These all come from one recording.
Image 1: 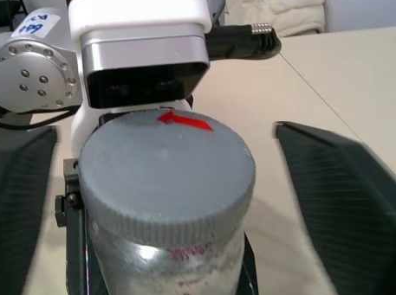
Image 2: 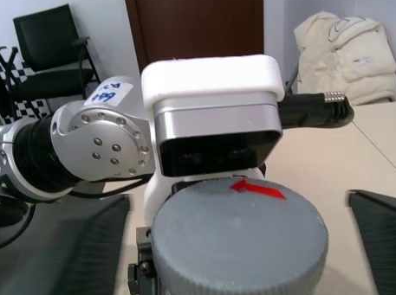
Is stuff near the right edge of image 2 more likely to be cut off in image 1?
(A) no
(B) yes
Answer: A
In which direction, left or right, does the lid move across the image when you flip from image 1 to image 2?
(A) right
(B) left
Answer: A
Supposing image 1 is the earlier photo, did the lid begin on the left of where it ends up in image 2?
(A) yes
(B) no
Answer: A
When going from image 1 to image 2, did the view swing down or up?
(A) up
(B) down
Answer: A
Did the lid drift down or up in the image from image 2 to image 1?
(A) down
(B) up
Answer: B
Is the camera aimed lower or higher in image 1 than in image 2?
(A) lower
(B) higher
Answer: A
